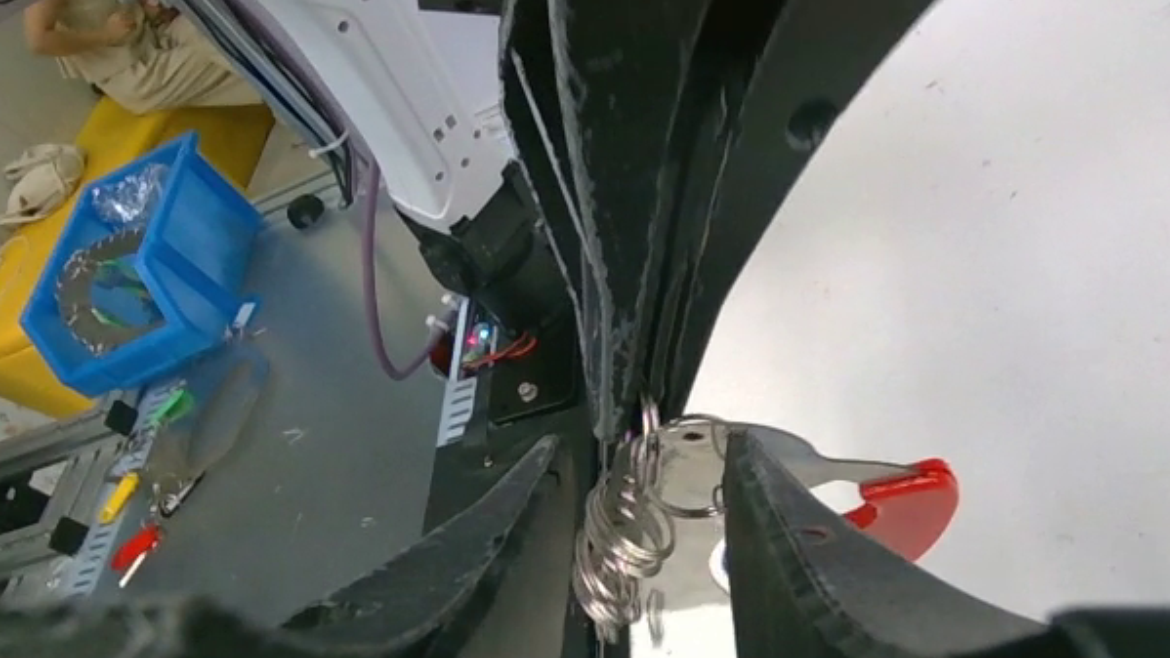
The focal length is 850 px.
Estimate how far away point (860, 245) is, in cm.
55.6
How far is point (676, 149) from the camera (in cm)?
13.0
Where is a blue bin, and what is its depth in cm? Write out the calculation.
Pixel: (202, 221)
Endpoints: (34, 344), (247, 202)
Size in the image = √((247 − 34)² + (344 − 202)²) = 256 px
Actual size ≈ 24.2 cm
Depth = focal length × actual size ÷ size in the image = 850 × 24.2 ÷ 256 = 80.4 cm
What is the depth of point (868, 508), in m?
0.195
